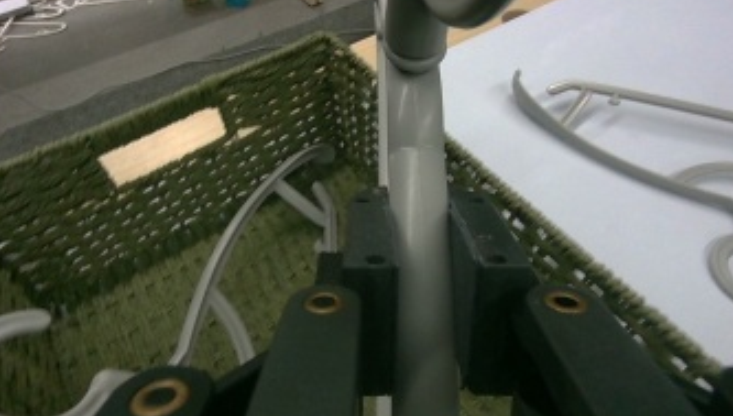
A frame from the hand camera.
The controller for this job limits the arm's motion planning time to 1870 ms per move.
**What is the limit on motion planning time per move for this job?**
The motion planning time is limited to 1870 ms per move.

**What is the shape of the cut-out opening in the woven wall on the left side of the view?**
The opening is roughly rectangular.

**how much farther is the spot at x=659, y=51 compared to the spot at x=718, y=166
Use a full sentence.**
How much farther the spot at x=659, y=51 is than the spot at x=718, y=166 from the camera: 0.113 m.

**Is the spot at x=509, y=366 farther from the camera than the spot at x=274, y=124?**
nope

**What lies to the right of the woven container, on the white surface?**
Grey curved items resembling hangers

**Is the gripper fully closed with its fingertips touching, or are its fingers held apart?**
The fingers are held apart, partly open around a grey object.

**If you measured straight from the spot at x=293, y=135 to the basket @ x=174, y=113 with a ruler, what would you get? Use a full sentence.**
The vector from the spot at x=293, y=135 to the basket @ x=174, y=113 has a length of 0.099 m.

